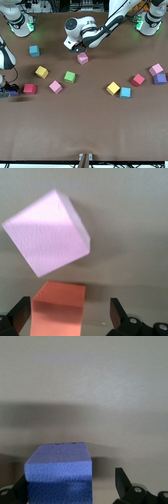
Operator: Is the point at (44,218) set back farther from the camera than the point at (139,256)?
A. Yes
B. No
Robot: B
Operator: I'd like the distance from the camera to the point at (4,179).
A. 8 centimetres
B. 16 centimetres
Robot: B
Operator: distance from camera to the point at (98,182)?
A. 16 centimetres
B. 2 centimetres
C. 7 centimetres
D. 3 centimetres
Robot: A
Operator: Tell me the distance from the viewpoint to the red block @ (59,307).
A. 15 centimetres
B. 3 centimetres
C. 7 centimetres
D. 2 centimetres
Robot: A
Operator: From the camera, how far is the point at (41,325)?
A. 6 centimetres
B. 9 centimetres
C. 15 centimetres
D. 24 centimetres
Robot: C
